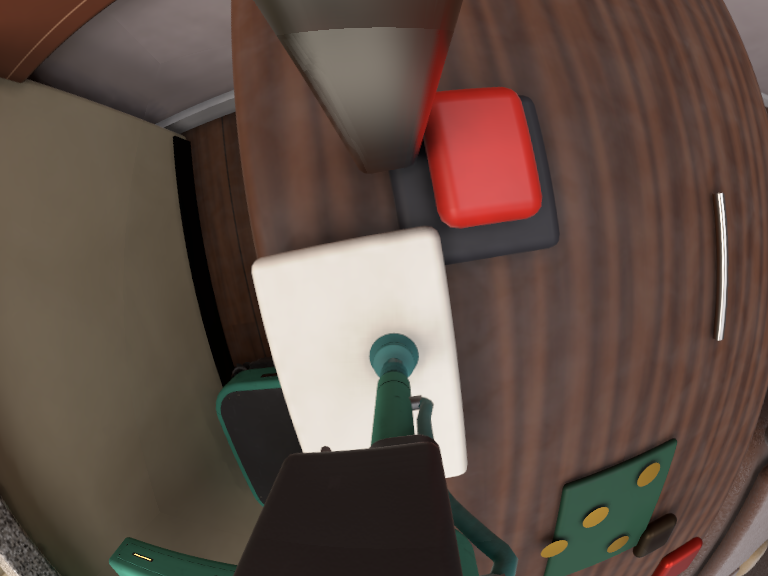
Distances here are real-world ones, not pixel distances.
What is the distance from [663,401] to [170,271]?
112.1cm

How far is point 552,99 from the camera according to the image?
21.7cm

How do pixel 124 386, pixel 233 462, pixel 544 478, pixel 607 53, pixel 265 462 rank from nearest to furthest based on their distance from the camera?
1. pixel 607 53
2. pixel 544 478
3. pixel 124 386
4. pixel 265 462
5. pixel 233 462

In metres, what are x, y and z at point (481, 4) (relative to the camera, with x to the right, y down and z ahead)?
(0.084, -0.244, 0.204)

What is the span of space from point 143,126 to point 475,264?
1028 millimetres

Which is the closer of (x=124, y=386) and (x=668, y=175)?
(x=668, y=175)

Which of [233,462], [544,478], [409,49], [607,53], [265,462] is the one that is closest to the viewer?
[409,49]

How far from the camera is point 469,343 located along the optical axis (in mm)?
253

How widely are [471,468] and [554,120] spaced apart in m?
0.32

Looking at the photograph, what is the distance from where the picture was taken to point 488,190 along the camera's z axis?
18.3 centimetres

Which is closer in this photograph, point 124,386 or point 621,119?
point 621,119

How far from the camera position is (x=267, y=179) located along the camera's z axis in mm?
237

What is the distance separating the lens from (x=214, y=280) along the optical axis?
1.05 meters

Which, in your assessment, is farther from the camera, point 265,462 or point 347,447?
point 265,462

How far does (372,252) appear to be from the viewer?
20.6 centimetres

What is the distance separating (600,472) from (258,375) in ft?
2.79

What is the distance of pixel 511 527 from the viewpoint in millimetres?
289

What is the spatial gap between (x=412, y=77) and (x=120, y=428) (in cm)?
83.8

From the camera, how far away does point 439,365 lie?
8.53 inches

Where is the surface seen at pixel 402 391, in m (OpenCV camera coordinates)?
(0.009, 0.049, 0.152)

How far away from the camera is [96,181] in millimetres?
553

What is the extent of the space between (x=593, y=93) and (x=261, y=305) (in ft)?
1.05

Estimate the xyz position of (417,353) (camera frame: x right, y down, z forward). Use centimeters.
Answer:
(2.2, 4.3, 21.5)
